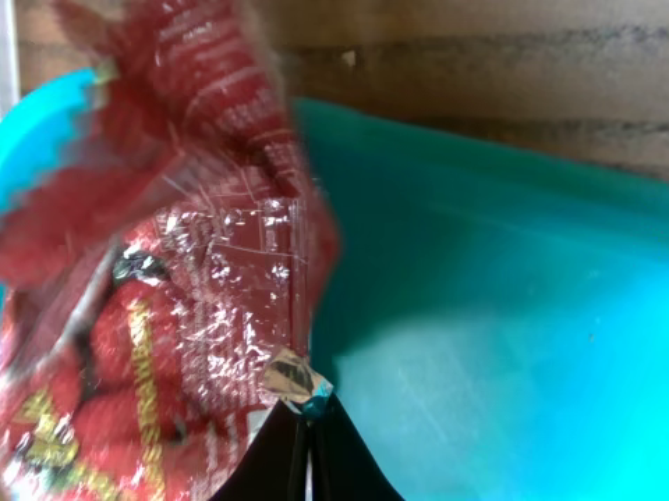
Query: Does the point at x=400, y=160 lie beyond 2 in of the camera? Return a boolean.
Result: True
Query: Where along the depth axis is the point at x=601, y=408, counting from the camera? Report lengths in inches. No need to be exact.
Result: Roughly 4 in.
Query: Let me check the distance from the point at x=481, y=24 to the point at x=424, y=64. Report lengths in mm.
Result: Roughly 11 mm.
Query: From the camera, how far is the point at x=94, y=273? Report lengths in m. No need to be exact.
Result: Roughly 0.10 m.
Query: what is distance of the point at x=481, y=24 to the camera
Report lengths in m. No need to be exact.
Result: Roughly 0.08 m.
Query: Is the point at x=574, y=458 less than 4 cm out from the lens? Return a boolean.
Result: False
